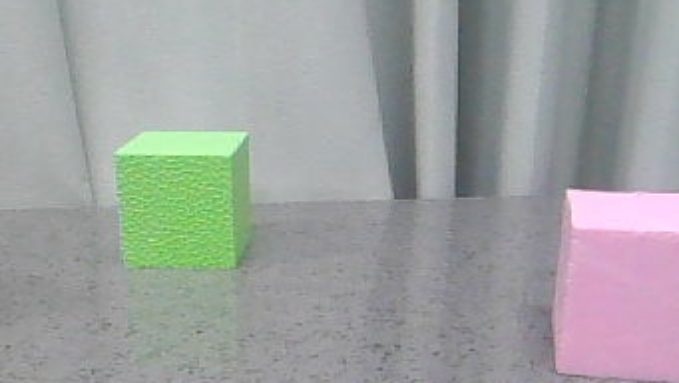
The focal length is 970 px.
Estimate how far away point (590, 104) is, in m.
0.672
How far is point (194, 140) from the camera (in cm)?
51.9
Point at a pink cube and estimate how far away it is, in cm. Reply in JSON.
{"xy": [656, 264], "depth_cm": 35.8}
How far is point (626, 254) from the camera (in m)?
0.360
